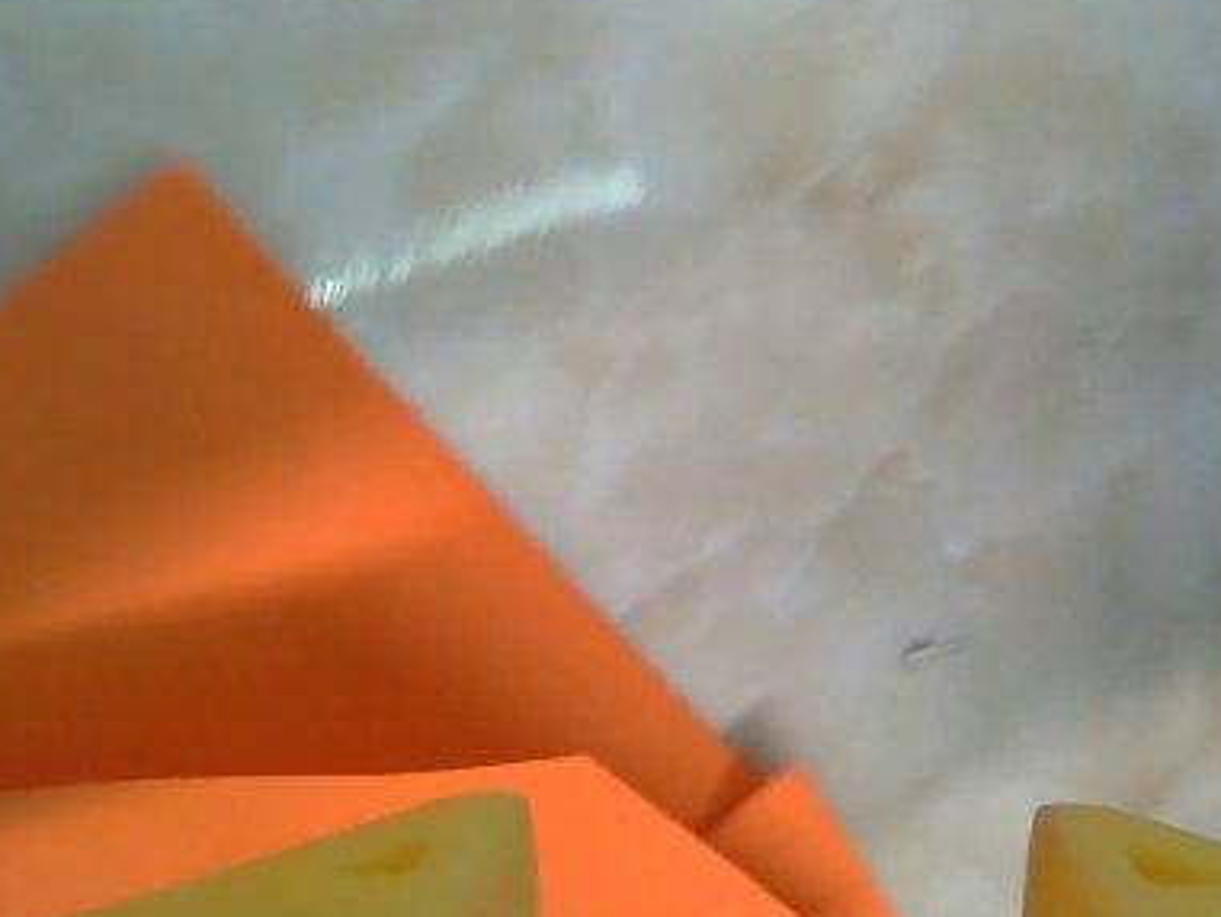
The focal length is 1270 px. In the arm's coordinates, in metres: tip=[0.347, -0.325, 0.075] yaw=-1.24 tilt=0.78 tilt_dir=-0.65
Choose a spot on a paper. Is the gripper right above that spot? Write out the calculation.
Paper: at (136, 533)
Spot straight below the gripper: (443, 681)
Offset right in the picture ≈ -0.031 m
Offset up in the picture ≈ 0.019 m
Picture right, in the arm's axes = (cos(yaw), sin(yaw)) = (cos(-1.24), sin(-1.24)) = (0.325, -0.946)
Picture up, in the arm's axes = (-sin(yaw), cos(yaw)) = (0.946, 0.325)
Move = offset right × picture right + offset up × picture up = -0.031 × (0.325, -0.946) + 0.019 × (0.946, 0.325) = (0.008, 0.036) m
Goal = tip + move = (0.347, -0.325) + (0.008, 0.036) = (0.355, -0.289) m
Distance to move = √(0.008² + 0.036²) = 0.037 m
Lined up (within 0.02 m)? 0.037 ≥ 0.02, so no
